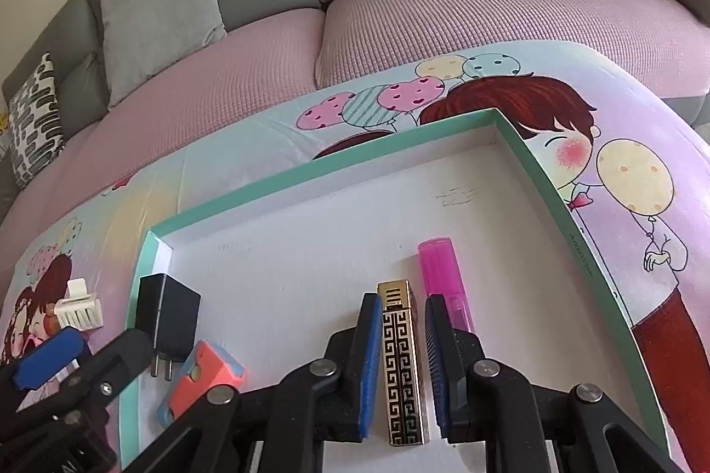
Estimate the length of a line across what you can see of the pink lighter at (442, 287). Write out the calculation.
Physical size ≈ 2.0 cm
Edges: (426, 292), (462, 283)
Apparent size = √((462 - 426)² + (292 - 283)²) = 37 px
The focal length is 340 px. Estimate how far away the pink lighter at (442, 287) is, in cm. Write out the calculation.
Distance = focal length × physical size / apparent size = 340 × 2.0 / 37 = 18.4 cm
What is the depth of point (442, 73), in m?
0.312
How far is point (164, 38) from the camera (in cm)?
59.2
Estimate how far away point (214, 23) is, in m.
0.635
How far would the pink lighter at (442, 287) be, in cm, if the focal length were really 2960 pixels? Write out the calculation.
Distance = focal length × physical size / apparent size = 2960 × 2.0 / 37 = 160.0 cm
